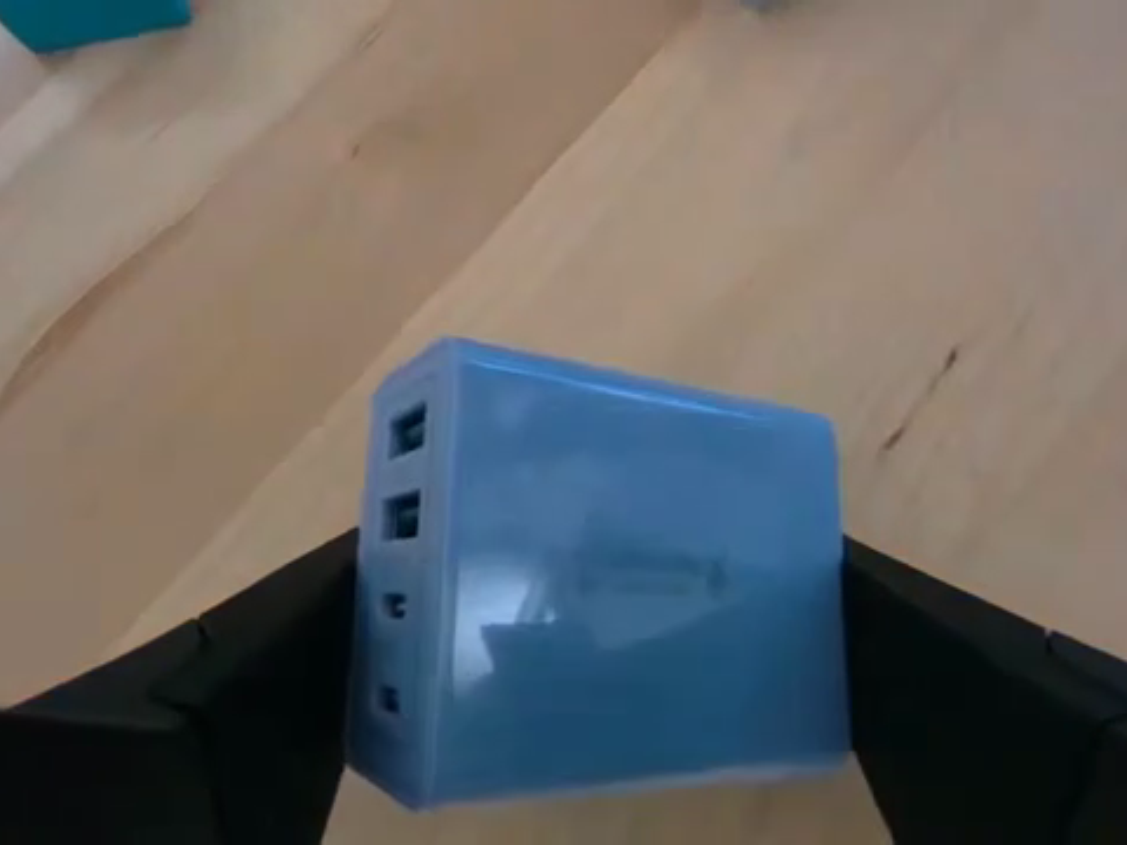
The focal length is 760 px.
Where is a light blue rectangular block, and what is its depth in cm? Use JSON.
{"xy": [599, 552], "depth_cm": 8.2}
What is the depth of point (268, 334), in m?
0.131
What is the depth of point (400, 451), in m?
0.089
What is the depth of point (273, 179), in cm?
13.8
